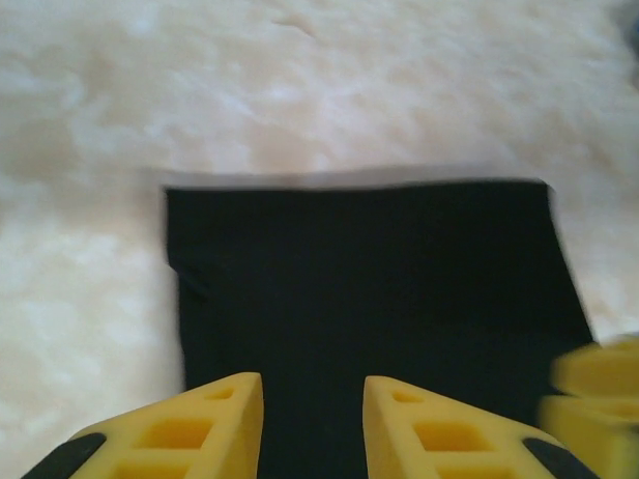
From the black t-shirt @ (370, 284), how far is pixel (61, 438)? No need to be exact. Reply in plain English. The distance of the black t-shirt @ (370, 284) from pixel (61, 438) is about 0.18 m.
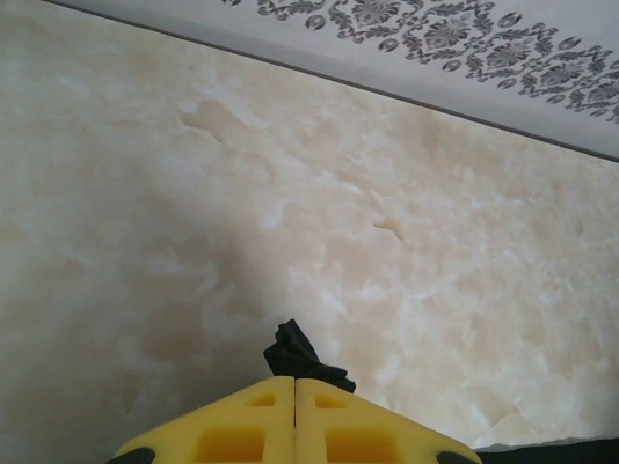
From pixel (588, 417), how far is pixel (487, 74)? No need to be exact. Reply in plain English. The distance of pixel (588, 417) from pixel (487, 74) is about 0.31 m.
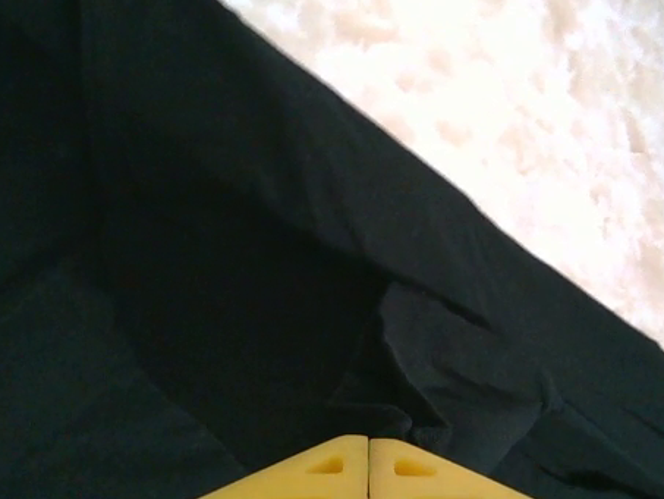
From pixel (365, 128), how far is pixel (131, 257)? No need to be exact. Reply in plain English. The distance of pixel (365, 128) from pixel (131, 257) is about 0.13 m.
